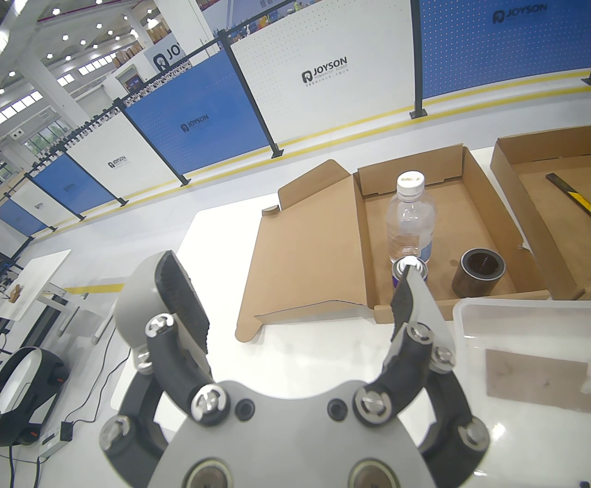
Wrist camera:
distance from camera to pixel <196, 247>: 2 feet.
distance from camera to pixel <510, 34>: 5 feet.
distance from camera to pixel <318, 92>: 7 feet.
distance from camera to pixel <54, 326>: 7 feet.
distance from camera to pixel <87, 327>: 6 feet.
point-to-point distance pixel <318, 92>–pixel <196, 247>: 7 feet.
